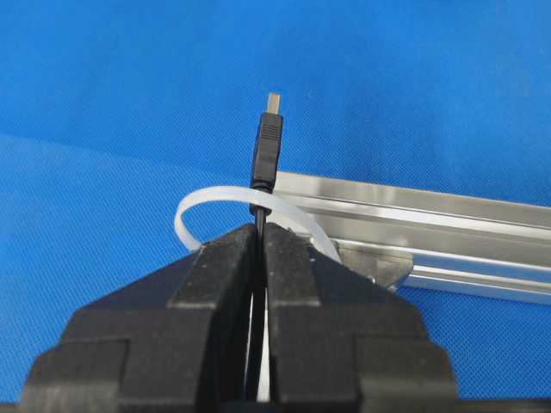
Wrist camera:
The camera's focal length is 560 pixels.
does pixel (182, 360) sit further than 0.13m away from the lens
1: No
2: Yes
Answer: 1
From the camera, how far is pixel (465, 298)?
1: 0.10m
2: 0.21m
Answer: 2
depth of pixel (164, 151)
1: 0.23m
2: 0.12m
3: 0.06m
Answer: 1
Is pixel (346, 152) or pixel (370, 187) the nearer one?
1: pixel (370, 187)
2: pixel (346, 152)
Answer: 1
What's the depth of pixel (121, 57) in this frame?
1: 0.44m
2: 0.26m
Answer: 2
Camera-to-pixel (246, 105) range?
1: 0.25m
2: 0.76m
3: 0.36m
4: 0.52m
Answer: 1
